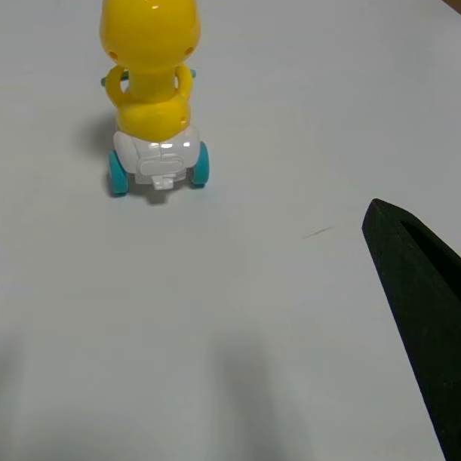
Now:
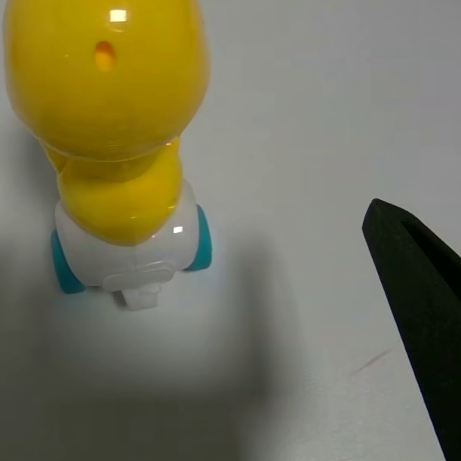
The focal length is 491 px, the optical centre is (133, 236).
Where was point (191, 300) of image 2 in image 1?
[196, 202]
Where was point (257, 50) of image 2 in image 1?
[247, 94]
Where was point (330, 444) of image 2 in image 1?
[288, 271]
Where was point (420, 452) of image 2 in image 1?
[351, 277]
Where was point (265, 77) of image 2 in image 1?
[252, 105]
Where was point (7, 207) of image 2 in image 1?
[79, 160]
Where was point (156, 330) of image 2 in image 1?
[172, 216]
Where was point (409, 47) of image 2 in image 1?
[349, 93]
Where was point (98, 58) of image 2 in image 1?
out of view
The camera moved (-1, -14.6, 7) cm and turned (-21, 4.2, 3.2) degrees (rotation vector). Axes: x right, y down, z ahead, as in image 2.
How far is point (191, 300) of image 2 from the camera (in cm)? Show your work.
In image 1: (196, 202)
Lens distortion: small
Corrected for the turn = (196, 202) rotated by (21, -4.2, -3.2) degrees = (156, 5)
Parallax in y = 5 - 300 = -295 px
Pixels from centre = 5 - 236 = -231 px
Depth = (focal length * move down - pixels from centre * move ahead) / parallax = (491 * (-14.6) - (-231) * 7) / (-295) = (-7168.6 - (-1617)) / (-295) = -5551.6 / (-295) = 18.8 cm
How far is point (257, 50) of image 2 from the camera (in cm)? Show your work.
In image 1: (247, 94)
Lens distortion: small
Corrected for the turn = (247, 94) rotated by (21, -4.2, -3.2) degrees = (213, -138)
Parallax in y = -138 - 50 = -188 px
Pixels from centre = -138 - 236 = -374 px
Depth = (focal length * move down - pixels from centre * move ahead) / parallax = (491 * (-14.6) - (-374) * 7) / (-188) = (-7168.6 - (-2618)) / (-188) = -4550.6 / (-188) = 24.2 cm
